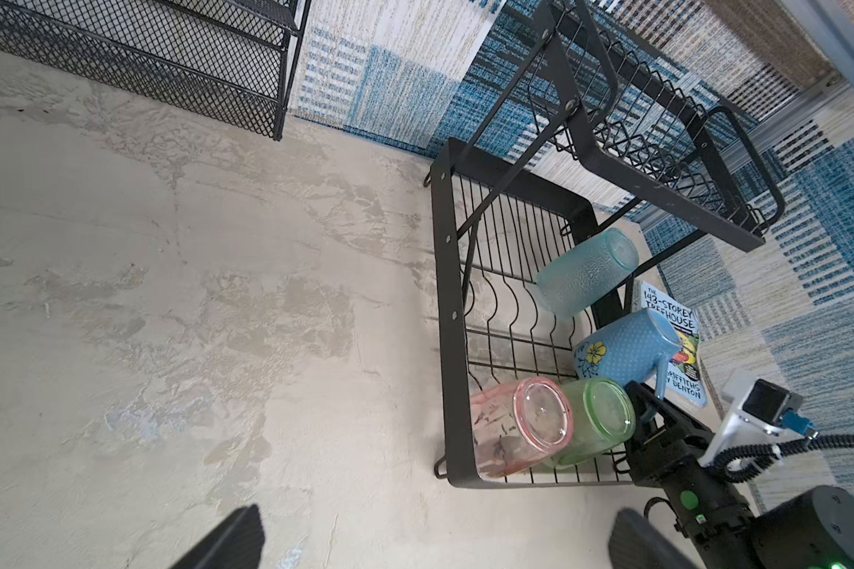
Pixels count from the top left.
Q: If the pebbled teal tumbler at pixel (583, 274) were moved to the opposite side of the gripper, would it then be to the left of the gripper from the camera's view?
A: Yes
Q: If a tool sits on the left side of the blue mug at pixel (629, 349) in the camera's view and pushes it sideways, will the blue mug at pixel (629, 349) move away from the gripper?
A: Yes
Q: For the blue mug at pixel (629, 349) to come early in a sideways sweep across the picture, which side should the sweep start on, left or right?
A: Right
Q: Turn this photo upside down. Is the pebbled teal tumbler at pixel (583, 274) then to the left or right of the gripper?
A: Left
